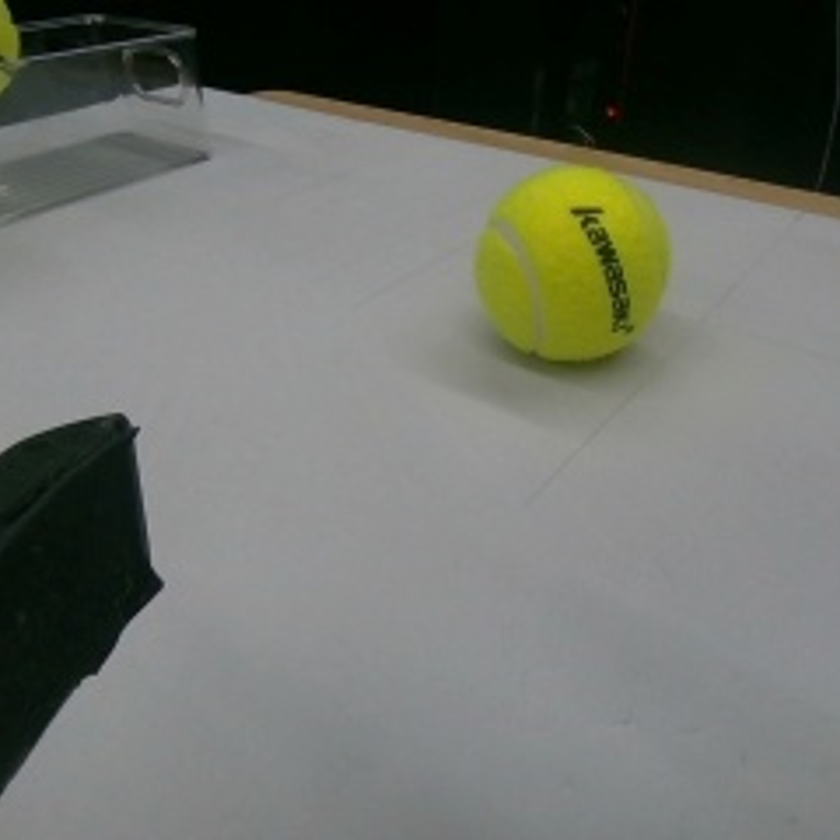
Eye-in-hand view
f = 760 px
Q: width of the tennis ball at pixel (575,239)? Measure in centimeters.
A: That'd be about 6.3 centimeters.
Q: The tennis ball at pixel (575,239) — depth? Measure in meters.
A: I'd estimate 0.236 meters.
